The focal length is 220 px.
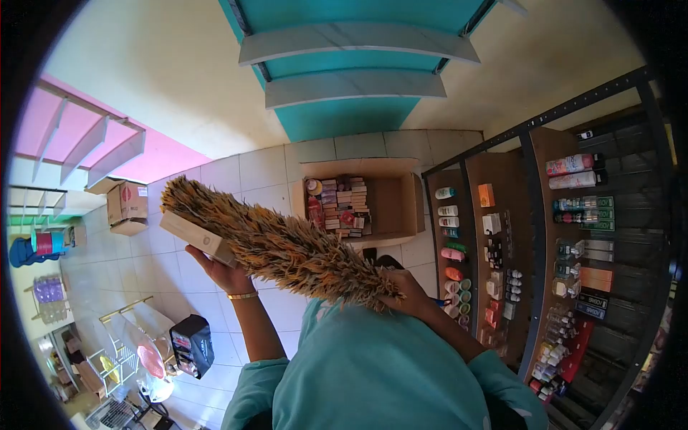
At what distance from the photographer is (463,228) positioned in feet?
3.390

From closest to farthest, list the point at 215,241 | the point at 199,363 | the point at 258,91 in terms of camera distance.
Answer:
the point at 215,241
the point at 258,91
the point at 199,363

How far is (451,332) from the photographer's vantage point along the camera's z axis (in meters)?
0.312

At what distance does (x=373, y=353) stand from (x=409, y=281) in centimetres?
15.7

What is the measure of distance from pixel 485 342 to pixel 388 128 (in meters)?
1.259

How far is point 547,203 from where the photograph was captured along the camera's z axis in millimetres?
419

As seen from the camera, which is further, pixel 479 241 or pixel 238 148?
pixel 238 148

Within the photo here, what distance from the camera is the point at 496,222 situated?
75.6 centimetres

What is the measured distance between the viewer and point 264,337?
33.7 cm

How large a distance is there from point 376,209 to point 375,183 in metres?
0.146

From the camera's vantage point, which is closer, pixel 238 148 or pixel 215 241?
pixel 215 241

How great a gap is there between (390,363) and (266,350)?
0.252m

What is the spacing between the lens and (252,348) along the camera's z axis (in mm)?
335

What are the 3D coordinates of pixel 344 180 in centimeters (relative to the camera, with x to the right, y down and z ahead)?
(-0.4, -21.6, 112.5)

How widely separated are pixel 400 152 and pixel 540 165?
90.3 centimetres

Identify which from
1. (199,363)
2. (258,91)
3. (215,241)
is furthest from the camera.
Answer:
(199,363)

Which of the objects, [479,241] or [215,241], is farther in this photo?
[479,241]

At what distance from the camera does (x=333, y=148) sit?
1261 millimetres

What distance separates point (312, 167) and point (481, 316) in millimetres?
1053

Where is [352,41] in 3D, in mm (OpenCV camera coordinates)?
(16, -402, 367)

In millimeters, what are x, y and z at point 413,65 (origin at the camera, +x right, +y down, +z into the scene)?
(233, -536, 585)

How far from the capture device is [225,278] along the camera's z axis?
0.308m

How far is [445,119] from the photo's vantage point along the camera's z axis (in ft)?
3.809
